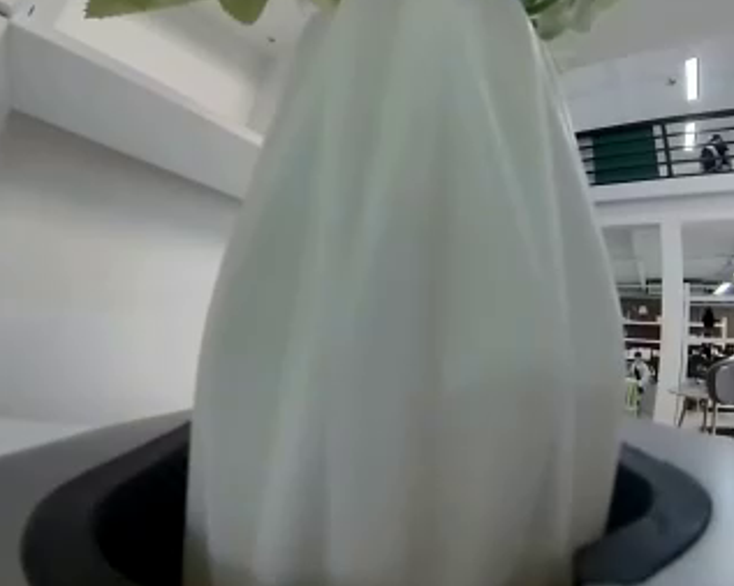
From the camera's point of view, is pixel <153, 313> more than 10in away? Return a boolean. true
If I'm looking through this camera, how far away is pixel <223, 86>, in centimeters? 56.9cm
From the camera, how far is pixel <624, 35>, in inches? 98.5in
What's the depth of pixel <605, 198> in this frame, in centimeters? 307.9cm
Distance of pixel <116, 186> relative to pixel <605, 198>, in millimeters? 3941mm
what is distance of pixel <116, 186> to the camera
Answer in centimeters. 48.7cm
